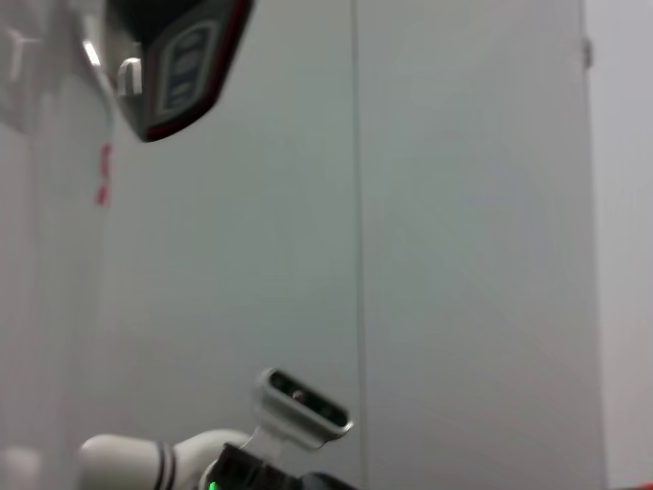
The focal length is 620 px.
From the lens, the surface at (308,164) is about 36.5 inches away.
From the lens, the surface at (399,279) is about 36.6 inches away.
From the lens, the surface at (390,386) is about 35.6 inches away.
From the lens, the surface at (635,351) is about 36.2 inches away.
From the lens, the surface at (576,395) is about 37.4 inches away.
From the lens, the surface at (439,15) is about 39.4 inches away.
